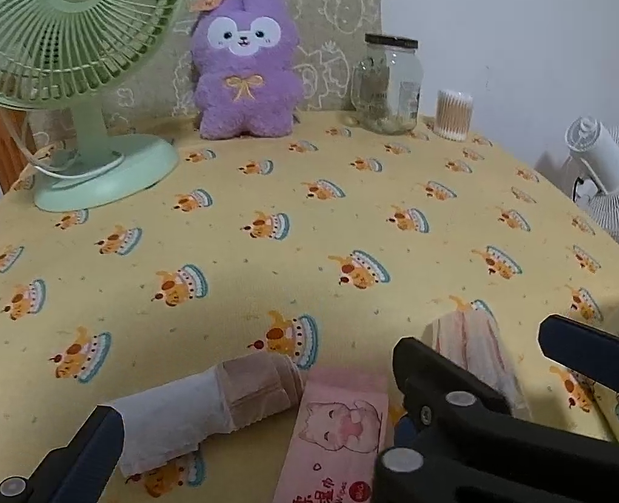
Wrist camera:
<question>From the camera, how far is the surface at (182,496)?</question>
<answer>121 mm</answer>
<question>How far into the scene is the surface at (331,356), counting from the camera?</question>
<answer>188 mm</answer>
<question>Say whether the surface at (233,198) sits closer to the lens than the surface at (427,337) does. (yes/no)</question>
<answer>no</answer>
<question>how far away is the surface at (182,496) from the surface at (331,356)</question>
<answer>102 mm</answer>
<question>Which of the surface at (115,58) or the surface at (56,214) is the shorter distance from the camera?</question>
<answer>the surface at (115,58)</answer>
